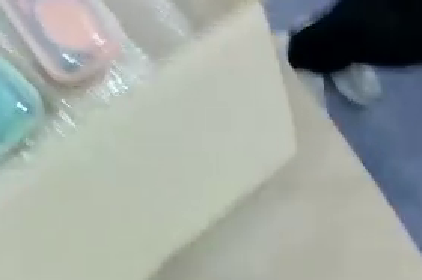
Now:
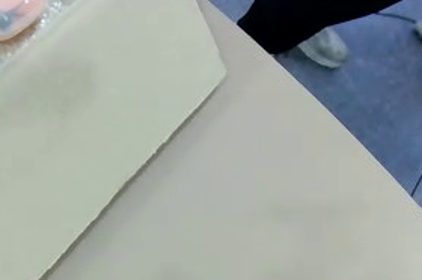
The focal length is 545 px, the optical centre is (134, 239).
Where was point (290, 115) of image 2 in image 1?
[348, 199]
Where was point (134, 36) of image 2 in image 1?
[211, 116]
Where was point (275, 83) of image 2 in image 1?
[339, 164]
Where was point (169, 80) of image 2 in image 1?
[238, 161]
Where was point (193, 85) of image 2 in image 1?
[260, 165]
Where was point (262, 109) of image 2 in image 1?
[323, 190]
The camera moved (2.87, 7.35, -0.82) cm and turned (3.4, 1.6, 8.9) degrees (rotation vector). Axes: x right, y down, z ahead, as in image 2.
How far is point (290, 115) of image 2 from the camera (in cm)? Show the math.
Match in image 1: (348, 199)
Lens distortion: too large to triangulate
Depth ≈ 45.1 cm
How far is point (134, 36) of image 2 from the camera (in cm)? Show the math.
Match in image 1: (211, 116)
Lens distortion: too large to triangulate
Depth ≈ 35.4 cm
